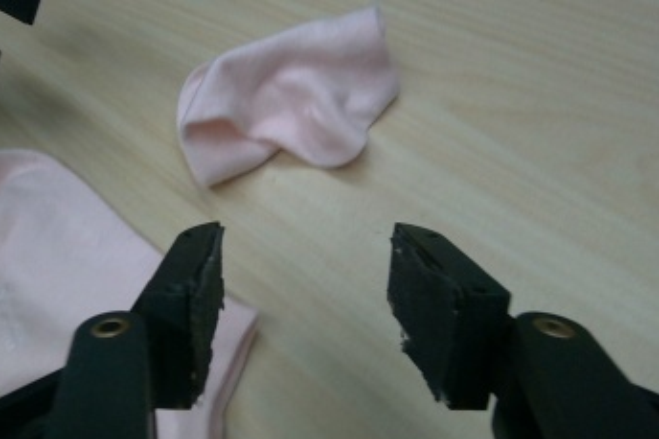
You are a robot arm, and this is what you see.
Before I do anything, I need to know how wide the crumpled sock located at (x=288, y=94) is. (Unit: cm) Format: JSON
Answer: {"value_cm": 5.2}
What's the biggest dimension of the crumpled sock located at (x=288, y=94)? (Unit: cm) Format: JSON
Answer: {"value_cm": 10.1}
